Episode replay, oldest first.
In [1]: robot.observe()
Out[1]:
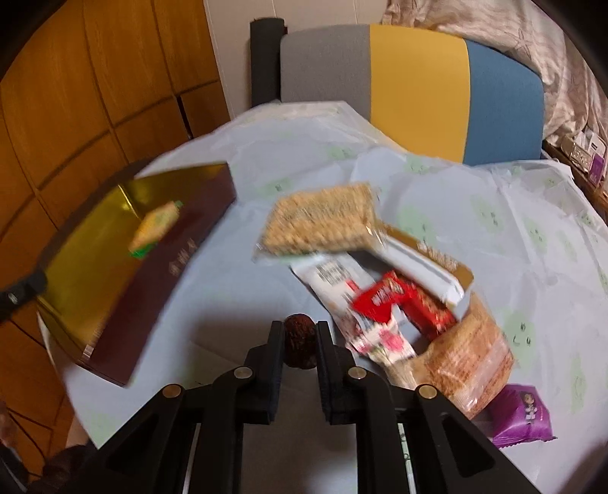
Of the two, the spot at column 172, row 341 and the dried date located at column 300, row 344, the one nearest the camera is the dried date located at column 300, row 344.
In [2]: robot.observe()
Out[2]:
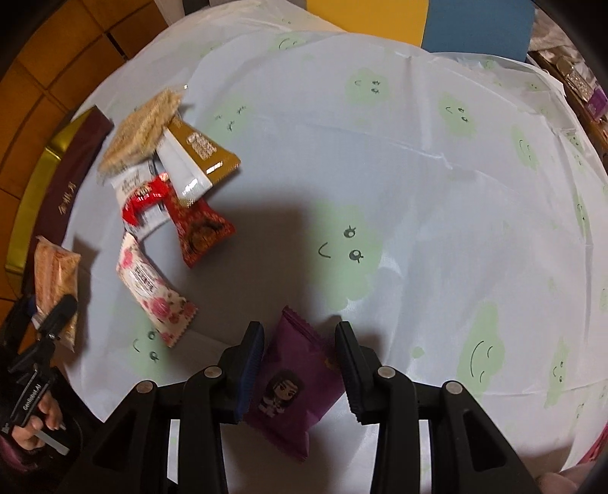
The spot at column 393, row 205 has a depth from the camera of 14 centimeters.
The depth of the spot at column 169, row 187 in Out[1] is 32 centimeters.
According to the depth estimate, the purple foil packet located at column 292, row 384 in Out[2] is 11 centimeters from the camera.
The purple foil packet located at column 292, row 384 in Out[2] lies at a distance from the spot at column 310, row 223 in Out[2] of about 9 centimeters.
